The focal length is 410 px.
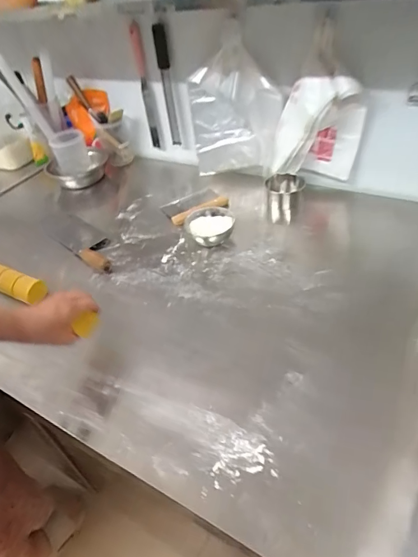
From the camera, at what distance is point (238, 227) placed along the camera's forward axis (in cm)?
96.3

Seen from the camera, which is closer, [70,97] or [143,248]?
[143,248]

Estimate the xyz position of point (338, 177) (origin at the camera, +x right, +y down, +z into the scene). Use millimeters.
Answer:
(312, -242, 976)

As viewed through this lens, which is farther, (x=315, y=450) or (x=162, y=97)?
(x=162, y=97)

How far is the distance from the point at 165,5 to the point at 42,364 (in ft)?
2.688

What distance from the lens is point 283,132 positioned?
3.276 feet

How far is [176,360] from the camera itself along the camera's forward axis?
2.256ft

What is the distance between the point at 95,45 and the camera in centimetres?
104.8

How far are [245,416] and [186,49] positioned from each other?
822 millimetres

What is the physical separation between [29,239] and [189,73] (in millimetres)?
834

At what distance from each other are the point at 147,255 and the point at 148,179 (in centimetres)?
37.6

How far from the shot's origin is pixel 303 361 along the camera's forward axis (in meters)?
0.651

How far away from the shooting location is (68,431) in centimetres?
61.7

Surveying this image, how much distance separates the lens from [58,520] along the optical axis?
123.8 cm

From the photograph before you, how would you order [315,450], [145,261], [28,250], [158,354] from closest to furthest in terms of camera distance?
[315,450] → [158,354] → [145,261] → [28,250]

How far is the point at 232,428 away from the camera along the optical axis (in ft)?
1.916

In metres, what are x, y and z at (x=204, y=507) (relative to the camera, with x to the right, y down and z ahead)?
(-0.005, 0.290, 0.515)

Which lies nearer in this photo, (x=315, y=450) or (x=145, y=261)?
(x=315, y=450)

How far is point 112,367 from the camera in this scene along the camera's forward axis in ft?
2.291

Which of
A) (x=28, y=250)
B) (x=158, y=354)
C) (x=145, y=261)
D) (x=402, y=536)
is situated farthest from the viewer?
(x=28, y=250)

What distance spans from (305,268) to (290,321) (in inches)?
6.08

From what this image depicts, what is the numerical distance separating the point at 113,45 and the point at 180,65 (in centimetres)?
19.2

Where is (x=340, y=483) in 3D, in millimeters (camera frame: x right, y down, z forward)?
(168, 262, 518)
